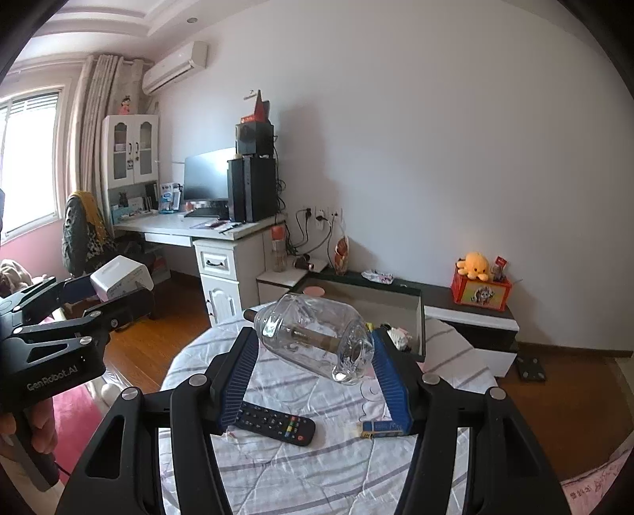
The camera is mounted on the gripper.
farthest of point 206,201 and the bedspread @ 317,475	Point 206,201.
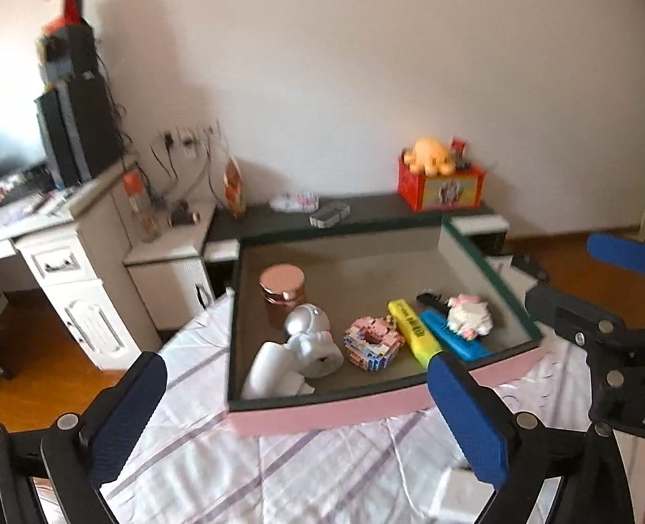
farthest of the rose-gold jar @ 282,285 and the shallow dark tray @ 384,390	The rose-gold jar.
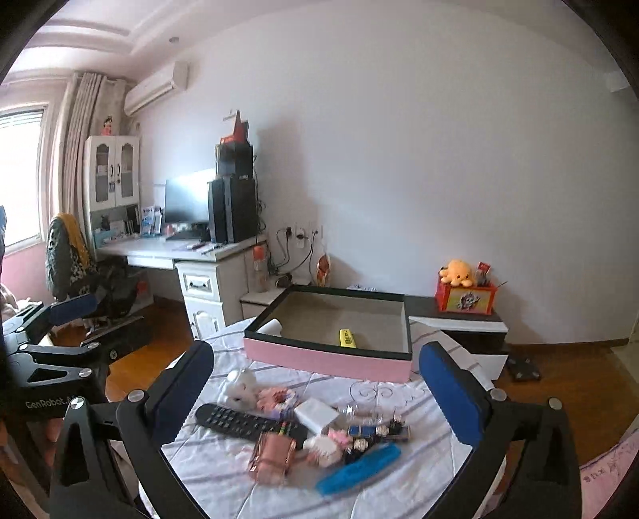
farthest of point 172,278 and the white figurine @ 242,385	Point 172,278.
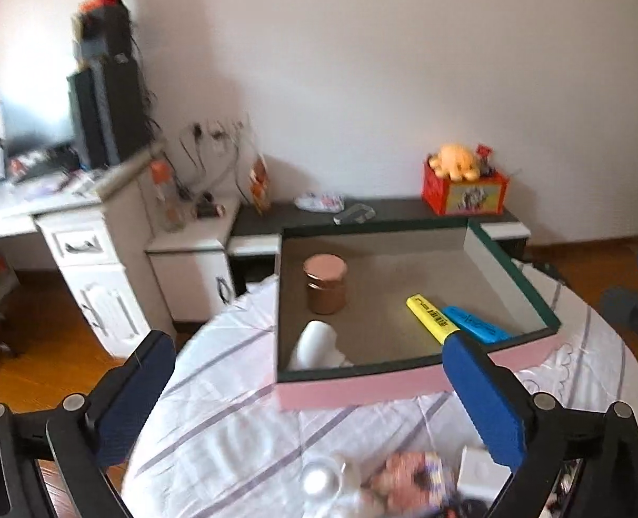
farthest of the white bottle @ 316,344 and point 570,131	Point 570,131.
